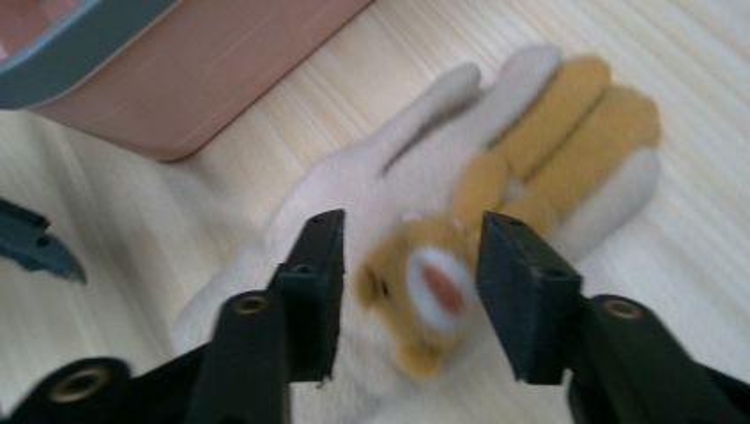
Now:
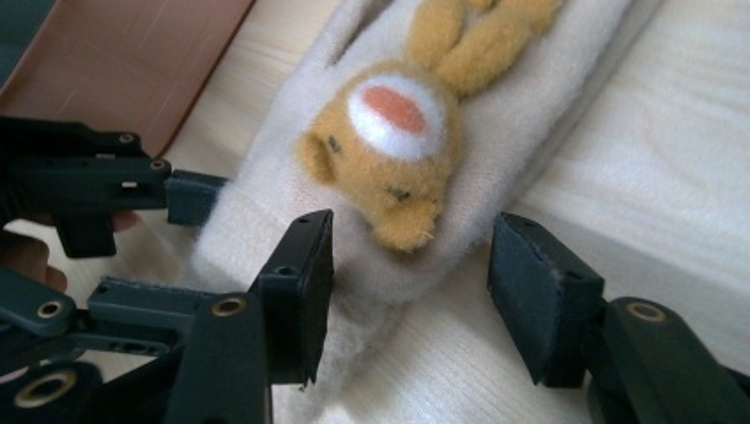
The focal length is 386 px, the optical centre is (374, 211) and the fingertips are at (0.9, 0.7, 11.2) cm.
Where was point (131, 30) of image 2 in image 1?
[209, 50]
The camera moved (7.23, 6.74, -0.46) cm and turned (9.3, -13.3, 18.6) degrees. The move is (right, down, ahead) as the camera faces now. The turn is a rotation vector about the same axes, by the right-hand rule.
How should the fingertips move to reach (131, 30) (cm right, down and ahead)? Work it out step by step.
In image 1: (209, 50)
Lens distortion: small
Without the rotation = (209, 50) rotated by (-9.3, 13.3, -18.6) degrees = (283, 167)
Disparity in x = 283 - 131 = 152 px
Pixels from centre = 283 - 374 = -91 px
Depth = (focal length × move right - pixels from centre × move ahead) / disparity = (386 × 7.23 - (-91) × (-0.46)) / 152 = (2790.78 - 41.86) / 152 = 2748.92 / 152 = 18.1 cm
Right of the camera ≈ -11.5 cm
Down from the camera ≈ -8.6 cm
From the fingertips = (right, down, depth) - fingertips = (-11.5, -8.6, 18.1) - (0.9, 0.7, 11.2) = (-12.4, -9.3, 6.9) cm
Is that point where the fingertips would close? no
